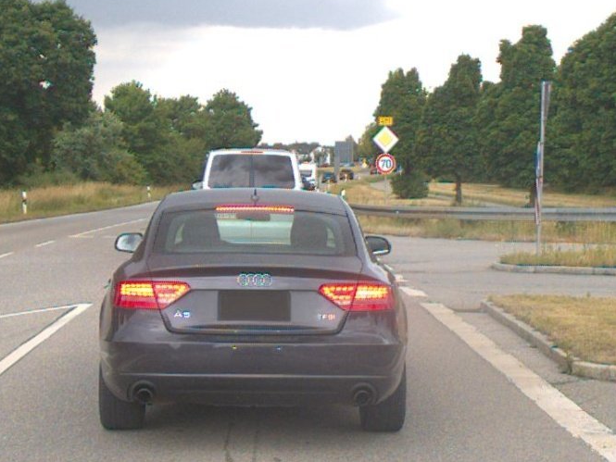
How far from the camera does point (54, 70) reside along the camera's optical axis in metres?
70.2

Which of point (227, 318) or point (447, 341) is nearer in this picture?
point (227, 318)

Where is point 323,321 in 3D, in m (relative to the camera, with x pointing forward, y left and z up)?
(8.08, -0.08, -0.46)

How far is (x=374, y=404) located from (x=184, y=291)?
1.18 metres

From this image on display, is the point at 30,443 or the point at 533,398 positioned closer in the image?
the point at 30,443

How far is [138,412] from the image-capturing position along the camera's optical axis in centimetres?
857

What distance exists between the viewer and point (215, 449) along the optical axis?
834cm

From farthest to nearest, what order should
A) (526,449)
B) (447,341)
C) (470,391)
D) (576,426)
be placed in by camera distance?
1. (447,341)
2. (470,391)
3. (576,426)
4. (526,449)

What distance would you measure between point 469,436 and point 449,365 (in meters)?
3.24

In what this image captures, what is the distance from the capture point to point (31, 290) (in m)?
20.2

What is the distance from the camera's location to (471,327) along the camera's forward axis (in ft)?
50.0

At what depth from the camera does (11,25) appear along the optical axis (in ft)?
231

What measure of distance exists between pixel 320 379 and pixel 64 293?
11.7 meters

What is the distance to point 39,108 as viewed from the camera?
7104 cm

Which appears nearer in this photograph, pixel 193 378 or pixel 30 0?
pixel 193 378

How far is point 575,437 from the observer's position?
352 inches

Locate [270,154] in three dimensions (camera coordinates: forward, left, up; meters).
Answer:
(24.68, 0.61, 1.21)

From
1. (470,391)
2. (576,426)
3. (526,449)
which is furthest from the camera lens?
(470,391)

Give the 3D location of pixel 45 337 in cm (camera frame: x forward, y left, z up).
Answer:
(1396, 244, -95)

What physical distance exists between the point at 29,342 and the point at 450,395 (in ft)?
15.5

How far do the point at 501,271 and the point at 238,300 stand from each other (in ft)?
56.6

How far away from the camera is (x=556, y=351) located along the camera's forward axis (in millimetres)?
12621

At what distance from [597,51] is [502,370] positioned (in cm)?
5647
